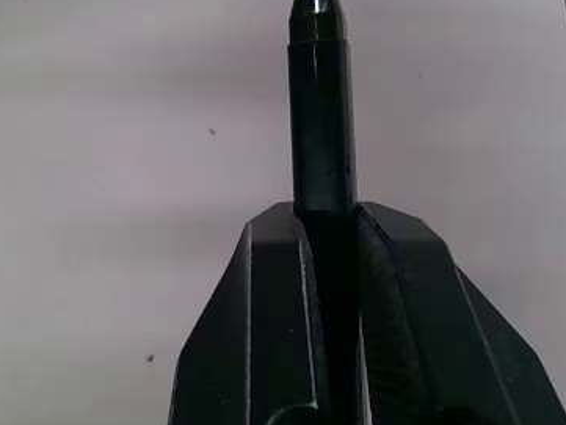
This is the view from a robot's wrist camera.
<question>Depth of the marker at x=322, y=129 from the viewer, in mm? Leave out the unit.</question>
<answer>96</answer>
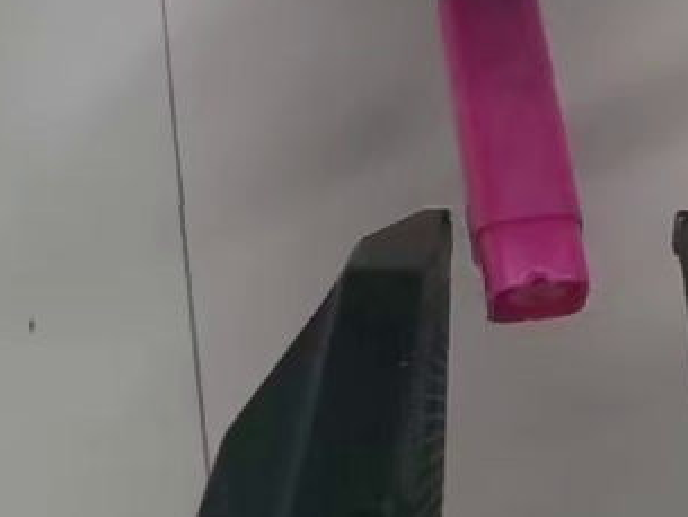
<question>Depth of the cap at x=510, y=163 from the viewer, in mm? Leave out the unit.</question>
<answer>97</answer>
